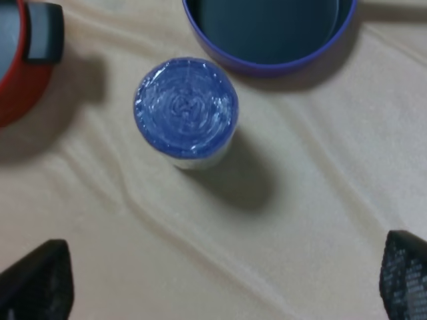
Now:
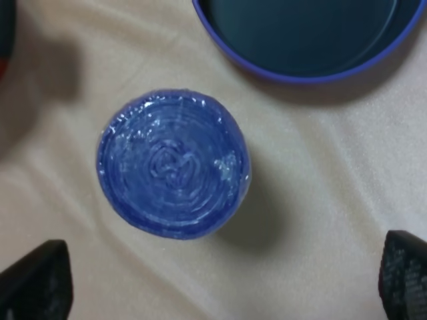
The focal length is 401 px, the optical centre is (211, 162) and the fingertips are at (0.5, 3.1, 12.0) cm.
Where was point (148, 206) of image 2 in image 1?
[171, 136]
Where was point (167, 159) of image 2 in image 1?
[182, 102]
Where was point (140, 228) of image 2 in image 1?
[166, 152]
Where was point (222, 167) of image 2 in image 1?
[219, 105]
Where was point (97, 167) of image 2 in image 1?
[135, 112]
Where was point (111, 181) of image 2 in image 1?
[144, 120]
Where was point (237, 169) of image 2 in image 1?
[230, 105]
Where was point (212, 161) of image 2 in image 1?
[212, 101]
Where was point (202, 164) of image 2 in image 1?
[205, 104]
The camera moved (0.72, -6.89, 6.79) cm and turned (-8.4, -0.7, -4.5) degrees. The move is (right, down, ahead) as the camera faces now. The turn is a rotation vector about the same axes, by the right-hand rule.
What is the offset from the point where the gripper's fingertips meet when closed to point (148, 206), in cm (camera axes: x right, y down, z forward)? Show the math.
Same point in image 1: (171, 136)
Lens distortion: small
Corrected for the turn = (171, 136) rotated by (8.4, 0.7, 4.5) degrees = (180, 73)
Parallax in y = 73 - 206 = -133 px
Pixels from centre = 73 - 162 = -89 px
Depth = (focal length * move down - pixels from centre * move ahead) / parallax = (401 * (-6.89) - (-89) * 6.79) / (-133) = (-2762.89 - (-604.31)) / (-133) = -2158.58 / (-133) = 16.2 cm
Right of the camera = (x - centre x) * depth / focal length = (148 - 211) * 16.2 / 401 = -2.5 cm
Down from the camera = (y - centre y) * depth / focal length = (206 - 162) * 16.2 / 401 = 1.8 cm
From the fingertips = (right, down, depth) - fingertips = (-2.5, 1.8, 16.2) - (0.5, 3.1, 12.0) = (-3.0, -1.3, 4.2) cm
Would the fingertips close on that exact spot? no
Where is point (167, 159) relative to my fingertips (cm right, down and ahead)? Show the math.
Same point in image 1: (182, 102)
Lens distortion: small
Corrected for the turn = (182, 102) rotated by (8.4, 0.7, 4.5) degrees = (193, 38)
Parallax in y = 38 - 159 = -121 px
Pixels from centre = 38 - 162 = -124 px
Depth = (focal length * move down - pixels from centre * move ahead) / parallax = (401 * (-6.89) - (-124) * 6.79) / (-121) = (-2762.89 - (-841.96)) / (-121) = -1920.93 / (-121) = 15.9 cm
Right of the camera = (x - centre x) * depth / focal length = (167 - 211) * 15.9 / 401 = -1.7 cm
Down from the camera = (y - centre y) * depth / focal length = (159 - 162) * 15.9 / 401 = -0.1 cm
From the fingertips = (right, down, depth) - fingertips = (-1.7, -0.1, 15.9) - (0.5, 3.1, 12.0) = (-2.2, -3.2, 3.9) cm
Would the fingertips close on that exact spot? no
